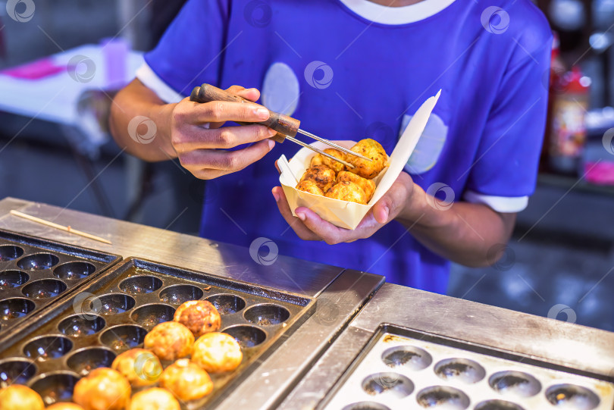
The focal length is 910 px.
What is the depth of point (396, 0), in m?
0.95
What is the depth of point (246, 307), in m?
0.80
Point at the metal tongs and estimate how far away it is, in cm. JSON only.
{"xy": [273, 121], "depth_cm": 82.7}
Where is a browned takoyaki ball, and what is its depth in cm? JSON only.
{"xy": [186, 380], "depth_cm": 69.2}
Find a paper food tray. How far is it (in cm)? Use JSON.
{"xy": [382, 181], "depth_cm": 85.7}
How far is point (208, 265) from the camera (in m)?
0.86
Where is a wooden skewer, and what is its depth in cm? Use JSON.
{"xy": [59, 226], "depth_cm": 91.3}
